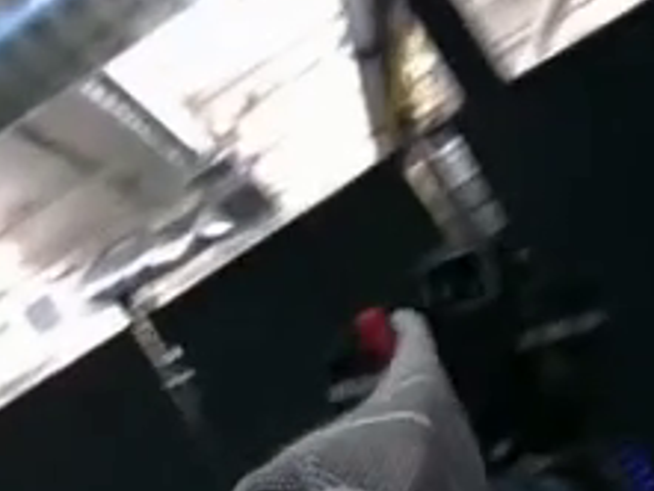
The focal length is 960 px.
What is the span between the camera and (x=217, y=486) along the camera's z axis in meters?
1.444

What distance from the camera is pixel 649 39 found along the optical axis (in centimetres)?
145.4

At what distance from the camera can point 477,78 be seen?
0.725m

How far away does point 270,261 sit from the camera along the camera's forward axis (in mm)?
1498

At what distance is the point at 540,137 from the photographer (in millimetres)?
1442

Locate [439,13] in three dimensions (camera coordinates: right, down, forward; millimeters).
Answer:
(79, -167, 719)

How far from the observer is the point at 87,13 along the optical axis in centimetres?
257.6

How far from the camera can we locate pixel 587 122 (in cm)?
143.8

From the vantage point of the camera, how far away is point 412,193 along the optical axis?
1479 mm

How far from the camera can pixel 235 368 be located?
1.473 meters
